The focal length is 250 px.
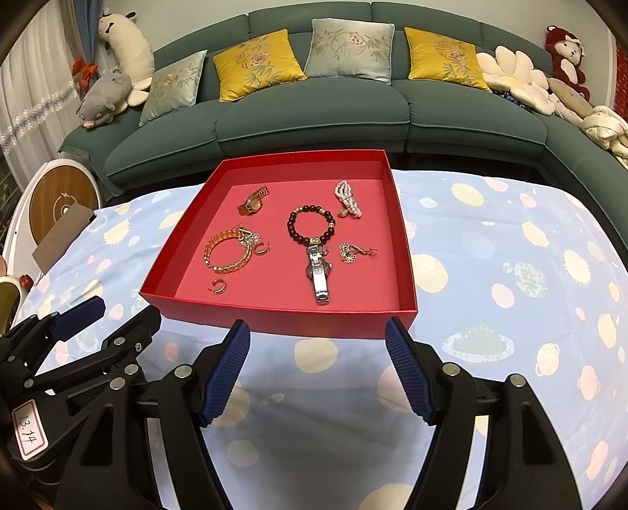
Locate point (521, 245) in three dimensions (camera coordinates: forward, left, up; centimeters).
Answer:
(23.1, -26.4, 1.2)

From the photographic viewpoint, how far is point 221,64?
0.926 meters

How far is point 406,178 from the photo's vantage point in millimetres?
336

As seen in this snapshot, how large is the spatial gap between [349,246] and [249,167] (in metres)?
0.204

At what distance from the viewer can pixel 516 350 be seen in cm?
15.7

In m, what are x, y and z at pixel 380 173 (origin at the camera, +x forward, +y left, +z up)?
(0.332, -0.094, 0.116)

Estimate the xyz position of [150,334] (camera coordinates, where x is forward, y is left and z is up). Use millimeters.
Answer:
(117, 96, -46)

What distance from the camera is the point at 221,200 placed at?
34.5cm

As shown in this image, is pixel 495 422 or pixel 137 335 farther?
pixel 137 335

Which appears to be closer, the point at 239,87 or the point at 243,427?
the point at 243,427

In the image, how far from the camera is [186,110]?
0.937 meters

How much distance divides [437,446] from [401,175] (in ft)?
1.180

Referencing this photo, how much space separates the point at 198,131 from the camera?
0.797 m

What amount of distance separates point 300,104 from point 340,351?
83.1 cm

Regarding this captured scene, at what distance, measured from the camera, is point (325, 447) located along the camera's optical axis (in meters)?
0.139

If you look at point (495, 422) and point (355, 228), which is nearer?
point (495, 422)

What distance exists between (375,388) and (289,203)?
24.9cm

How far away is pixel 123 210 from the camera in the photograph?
0.383 meters

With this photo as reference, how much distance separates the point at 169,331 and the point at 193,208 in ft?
0.497

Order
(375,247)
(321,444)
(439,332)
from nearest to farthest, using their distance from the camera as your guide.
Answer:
(321,444), (439,332), (375,247)

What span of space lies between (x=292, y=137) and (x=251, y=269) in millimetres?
677

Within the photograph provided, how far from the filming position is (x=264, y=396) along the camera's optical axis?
0.556 ft

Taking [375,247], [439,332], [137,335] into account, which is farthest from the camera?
[375,247]
